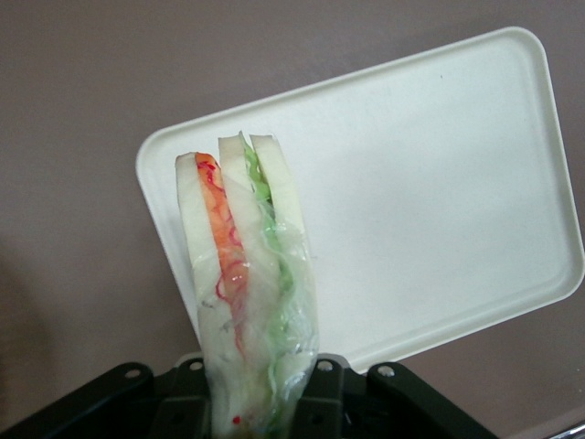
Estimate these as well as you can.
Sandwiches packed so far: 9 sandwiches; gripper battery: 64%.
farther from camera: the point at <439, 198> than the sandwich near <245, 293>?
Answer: Yes
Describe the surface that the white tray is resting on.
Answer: The tray is resting on a plain, smooth, brownish-grey surface.
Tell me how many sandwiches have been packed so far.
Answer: 9 sandwiches
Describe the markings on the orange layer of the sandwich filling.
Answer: Red, squiggly streaks
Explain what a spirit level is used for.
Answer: A spirit level is used to check whether a surface is perfectly horizontal or vertical.
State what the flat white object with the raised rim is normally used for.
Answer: It is a tray, normally used for holding or carrying things such as food.
